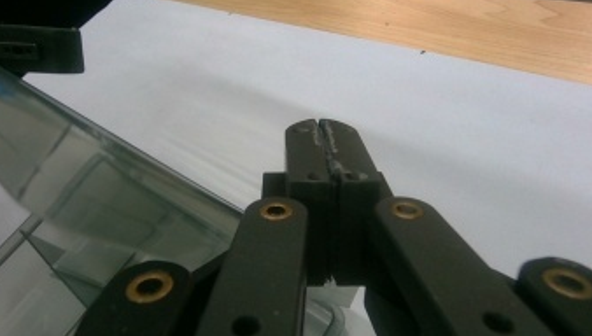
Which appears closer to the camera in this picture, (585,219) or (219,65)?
(585,219)

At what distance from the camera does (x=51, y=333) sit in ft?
0.710

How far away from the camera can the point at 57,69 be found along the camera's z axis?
0.200 metres

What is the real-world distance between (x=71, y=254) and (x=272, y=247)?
0.658 ft

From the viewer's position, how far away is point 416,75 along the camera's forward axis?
260 mm

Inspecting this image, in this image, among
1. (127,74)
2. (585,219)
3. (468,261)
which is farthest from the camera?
(127,74)

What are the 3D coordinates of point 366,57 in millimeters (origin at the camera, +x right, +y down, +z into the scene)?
(53, -83, 284)

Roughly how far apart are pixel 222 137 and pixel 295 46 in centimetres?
10.1

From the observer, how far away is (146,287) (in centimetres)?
6.1

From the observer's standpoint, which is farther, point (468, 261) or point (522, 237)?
point (522, 237)

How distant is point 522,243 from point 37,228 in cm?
27.5

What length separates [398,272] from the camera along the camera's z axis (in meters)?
0.065

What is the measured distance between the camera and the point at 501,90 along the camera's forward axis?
9.22 inches

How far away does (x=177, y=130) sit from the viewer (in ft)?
0.975

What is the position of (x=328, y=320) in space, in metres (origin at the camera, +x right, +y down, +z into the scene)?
(0.016, 0.076, 0.191)

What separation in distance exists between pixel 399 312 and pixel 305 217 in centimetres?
2.4

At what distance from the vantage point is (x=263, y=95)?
11.51 inches

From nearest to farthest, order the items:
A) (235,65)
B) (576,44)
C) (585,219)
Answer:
(585,219) → (576,44) → (235,65)

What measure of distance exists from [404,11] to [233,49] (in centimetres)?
15.4

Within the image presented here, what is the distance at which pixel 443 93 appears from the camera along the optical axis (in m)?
0.245

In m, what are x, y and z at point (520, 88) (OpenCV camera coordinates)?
(0.136, -0.048, 0.231)

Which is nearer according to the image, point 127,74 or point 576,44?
point 576,44

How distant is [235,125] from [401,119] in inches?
4.69
